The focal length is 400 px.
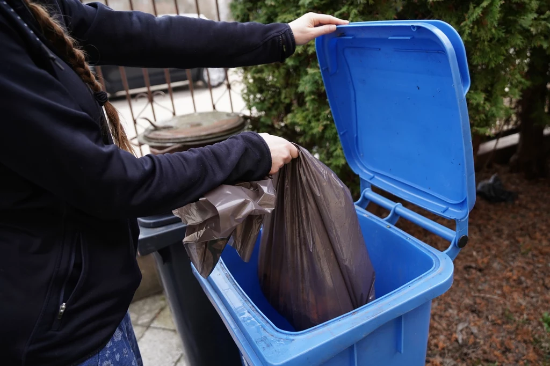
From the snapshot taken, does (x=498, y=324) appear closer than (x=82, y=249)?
No

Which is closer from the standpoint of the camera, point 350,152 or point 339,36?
point 339,36

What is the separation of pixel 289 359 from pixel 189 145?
4.26 ft

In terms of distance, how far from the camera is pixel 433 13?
210 cm

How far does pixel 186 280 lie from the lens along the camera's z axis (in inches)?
72.3

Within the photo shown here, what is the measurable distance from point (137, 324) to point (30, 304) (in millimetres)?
2168

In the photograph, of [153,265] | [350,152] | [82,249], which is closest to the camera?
[82,249]

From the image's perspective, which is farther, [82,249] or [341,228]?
[341,228]

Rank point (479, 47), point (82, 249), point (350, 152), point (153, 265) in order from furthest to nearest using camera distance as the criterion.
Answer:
point (153, 265) → point (479, 47) → point (350, 152) → point (82, 249)

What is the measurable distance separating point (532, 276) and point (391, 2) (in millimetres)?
1941

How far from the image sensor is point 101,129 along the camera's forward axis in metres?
1.01

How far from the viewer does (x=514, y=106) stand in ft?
11.3

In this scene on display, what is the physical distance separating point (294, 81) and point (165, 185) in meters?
1.90

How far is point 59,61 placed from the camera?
0.83 metres

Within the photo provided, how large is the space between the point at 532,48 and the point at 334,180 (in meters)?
2.29

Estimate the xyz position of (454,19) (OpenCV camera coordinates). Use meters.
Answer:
(0.93, -0.85, 2.05)

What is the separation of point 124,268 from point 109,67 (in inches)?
237

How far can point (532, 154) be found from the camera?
364 cm

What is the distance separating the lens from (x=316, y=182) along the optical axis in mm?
1283

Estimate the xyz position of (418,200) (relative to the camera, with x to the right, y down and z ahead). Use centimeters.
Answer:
(54, 7, 149)

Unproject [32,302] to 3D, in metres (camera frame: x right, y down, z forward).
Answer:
(-0.53, 0.26, 0.86)

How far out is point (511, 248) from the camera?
284 centimetres

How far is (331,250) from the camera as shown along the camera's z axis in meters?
1.31
